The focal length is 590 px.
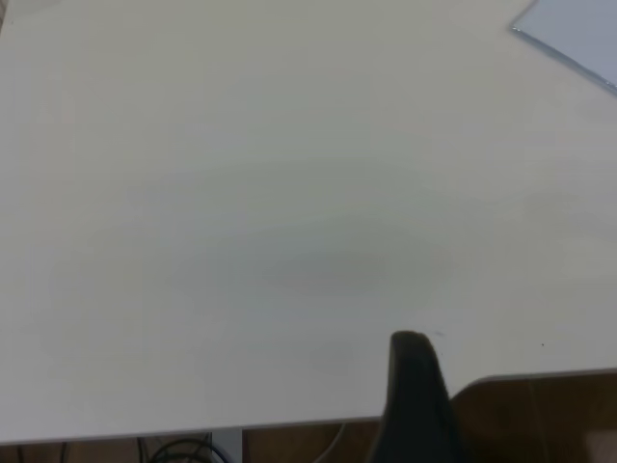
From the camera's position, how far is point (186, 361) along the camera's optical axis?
47.6cm

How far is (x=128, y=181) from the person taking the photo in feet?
1.807

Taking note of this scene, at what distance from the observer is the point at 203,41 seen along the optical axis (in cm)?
62.0

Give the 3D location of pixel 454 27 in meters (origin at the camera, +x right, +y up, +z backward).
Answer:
(0.144, 0.218, -0.615)

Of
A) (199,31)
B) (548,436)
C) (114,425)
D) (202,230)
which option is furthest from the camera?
(548,436)

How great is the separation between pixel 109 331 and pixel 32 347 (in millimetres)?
62

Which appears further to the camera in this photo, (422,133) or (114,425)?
(422,133)

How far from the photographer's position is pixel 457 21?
618 mm

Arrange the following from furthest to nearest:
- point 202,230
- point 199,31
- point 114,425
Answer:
point 199,31 > point 202,230 > point 114,425

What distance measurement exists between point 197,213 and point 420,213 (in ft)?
0.659

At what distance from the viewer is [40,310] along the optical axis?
500 millimetres

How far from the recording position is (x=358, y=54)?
0.606m

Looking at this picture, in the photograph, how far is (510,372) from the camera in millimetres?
463

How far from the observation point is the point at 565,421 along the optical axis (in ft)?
3.465

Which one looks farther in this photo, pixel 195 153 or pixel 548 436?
pixel 548 436

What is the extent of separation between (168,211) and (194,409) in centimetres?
17.9

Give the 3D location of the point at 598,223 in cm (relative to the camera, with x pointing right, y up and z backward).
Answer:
(24.3, 1.3, -51.3)

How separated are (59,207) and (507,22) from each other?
47.8 cm

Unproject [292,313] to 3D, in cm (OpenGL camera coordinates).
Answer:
(-1.9, -6.3, -49.0)

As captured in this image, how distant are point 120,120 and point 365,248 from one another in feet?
0.902

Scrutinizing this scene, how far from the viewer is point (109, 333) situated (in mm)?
489

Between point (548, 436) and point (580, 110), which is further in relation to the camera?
point (548, 436)

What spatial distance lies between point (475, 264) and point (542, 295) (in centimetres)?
5.8
